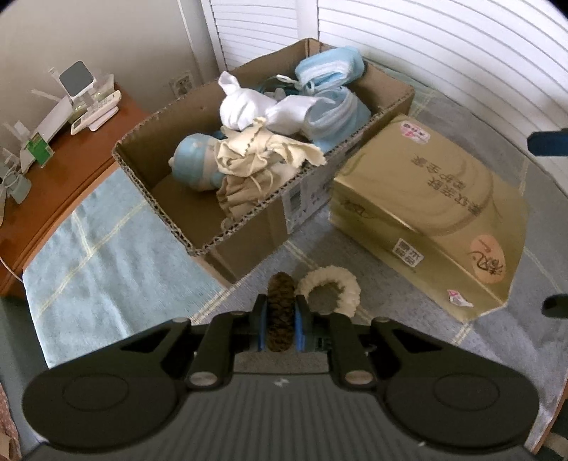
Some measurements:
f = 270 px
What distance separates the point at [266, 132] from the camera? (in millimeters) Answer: ~160 mm
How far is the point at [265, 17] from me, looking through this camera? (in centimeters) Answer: ~44.4 cm
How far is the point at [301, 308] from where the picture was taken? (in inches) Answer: ~4.9 in
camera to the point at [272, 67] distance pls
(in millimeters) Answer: ~225 mm
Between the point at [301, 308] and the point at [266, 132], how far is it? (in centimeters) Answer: ~11.0 cm
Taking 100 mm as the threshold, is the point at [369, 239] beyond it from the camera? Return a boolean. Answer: True
